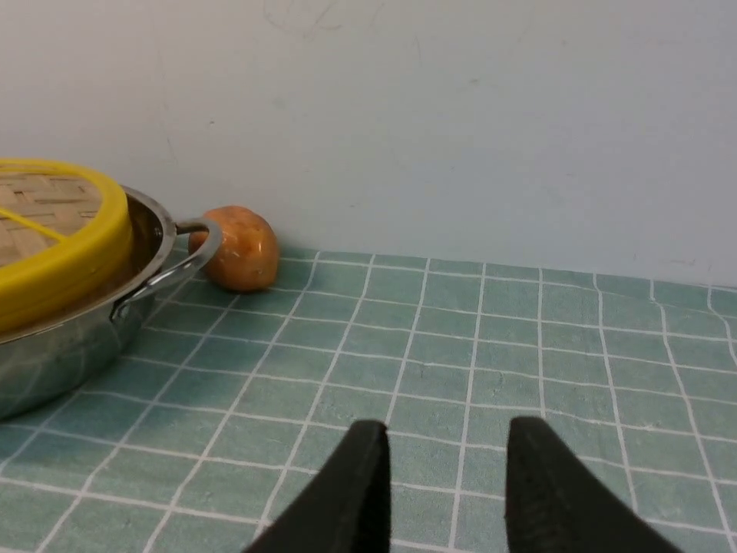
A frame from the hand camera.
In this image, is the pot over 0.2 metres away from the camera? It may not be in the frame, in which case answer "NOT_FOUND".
yes

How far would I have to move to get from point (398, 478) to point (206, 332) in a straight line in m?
0.198 metres

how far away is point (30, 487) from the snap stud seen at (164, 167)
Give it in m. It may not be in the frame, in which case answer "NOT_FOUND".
NOT_FOUND

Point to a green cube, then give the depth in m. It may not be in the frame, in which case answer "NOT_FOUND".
NOT_FOUND

